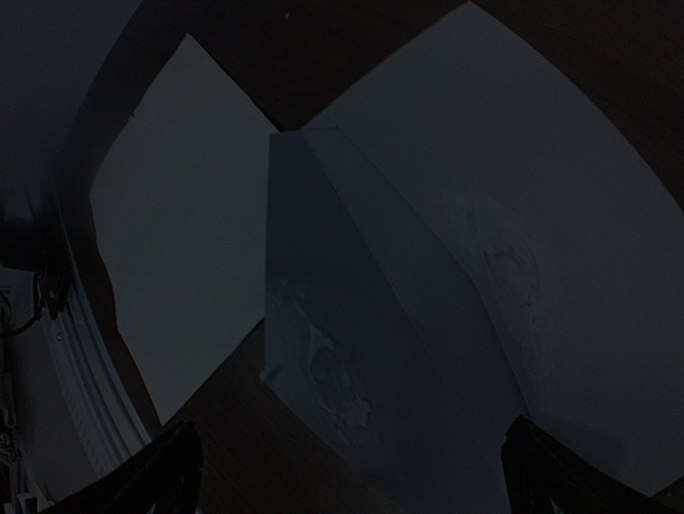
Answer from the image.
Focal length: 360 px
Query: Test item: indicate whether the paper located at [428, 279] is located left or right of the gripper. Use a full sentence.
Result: The lateral correction needed for the paper located at [428, 279] is to the right.
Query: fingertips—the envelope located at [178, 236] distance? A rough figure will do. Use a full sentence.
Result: Right now, the envelope located at [178, 236] is 0.18 m from the gripper tips.
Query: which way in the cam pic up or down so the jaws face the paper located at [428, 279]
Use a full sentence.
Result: To point straight at the paper located at [428, 279], the robot's hand shifts in its camera picture up.
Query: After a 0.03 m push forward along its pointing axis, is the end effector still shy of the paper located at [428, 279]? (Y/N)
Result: Y.
